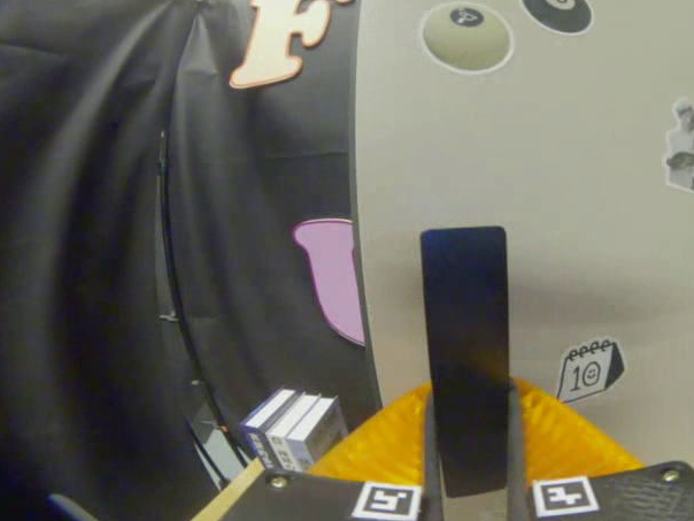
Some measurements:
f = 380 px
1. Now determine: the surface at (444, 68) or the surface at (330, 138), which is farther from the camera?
The surface at (330, 138)
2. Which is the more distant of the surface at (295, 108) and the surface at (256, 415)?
The surface at (295, 108)
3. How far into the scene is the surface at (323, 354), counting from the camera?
75.9 centimetres
